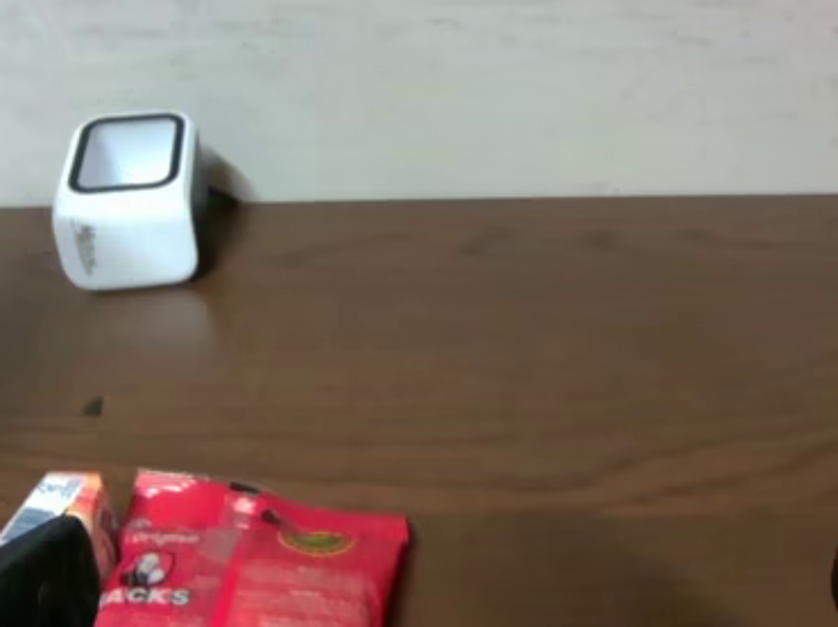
Forward distance along the tool axis, fingertips to the red snack packet at 245,596 in mm? Answer in JSON.
Answer: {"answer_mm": 108}
how to center the jaws on the red snack packet at 245,596? left or right, up or down, how much
(Unit: mm) Answer in JSON. Count right and down as positive.
Answer: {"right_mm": -69, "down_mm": 115}
